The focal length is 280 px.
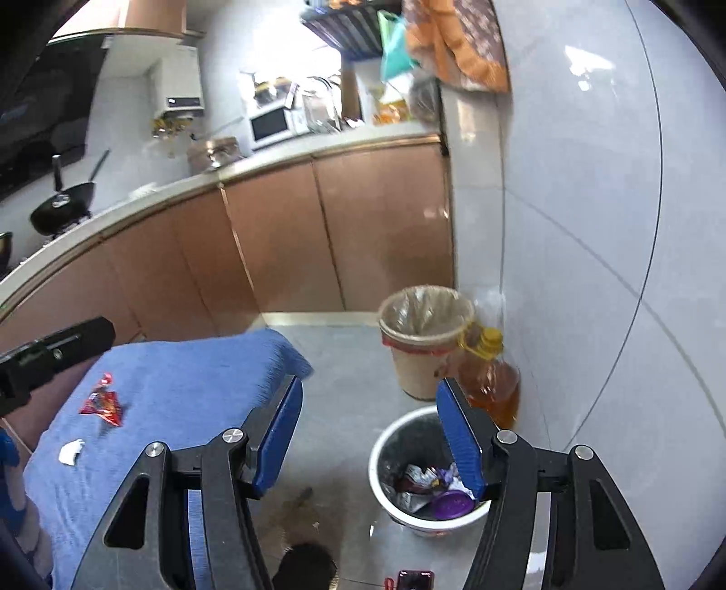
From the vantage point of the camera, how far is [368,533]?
0.51 m

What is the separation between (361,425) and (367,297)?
20.80 inches

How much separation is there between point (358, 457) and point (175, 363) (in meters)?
0.55

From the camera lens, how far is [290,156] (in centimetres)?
88.4

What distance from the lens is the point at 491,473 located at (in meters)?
0.06

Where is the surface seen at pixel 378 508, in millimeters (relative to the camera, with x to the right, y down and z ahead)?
(23, 499, 570)

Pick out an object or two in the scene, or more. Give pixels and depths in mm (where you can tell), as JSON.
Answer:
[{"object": "wrapper", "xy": [102, 400]}, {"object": "purple lid", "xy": [450, 504], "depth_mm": 457}, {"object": "scrap", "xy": [71, 450]}]

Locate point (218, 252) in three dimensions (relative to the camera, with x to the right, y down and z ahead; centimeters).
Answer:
(-62.8, -23.6, 102.5)

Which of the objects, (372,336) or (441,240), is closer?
(441,240)

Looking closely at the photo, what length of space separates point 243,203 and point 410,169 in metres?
0.68

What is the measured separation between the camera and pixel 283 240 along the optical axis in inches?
42.62

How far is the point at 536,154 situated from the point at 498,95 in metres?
0.28

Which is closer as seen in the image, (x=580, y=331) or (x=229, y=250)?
(x=580, y=331)

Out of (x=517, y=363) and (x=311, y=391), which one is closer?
(x=517, y=363)

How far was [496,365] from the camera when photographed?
1.977 feet

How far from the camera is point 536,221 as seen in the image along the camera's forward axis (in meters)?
0.44

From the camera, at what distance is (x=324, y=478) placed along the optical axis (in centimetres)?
66.3

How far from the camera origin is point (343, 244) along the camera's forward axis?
1.04 meters
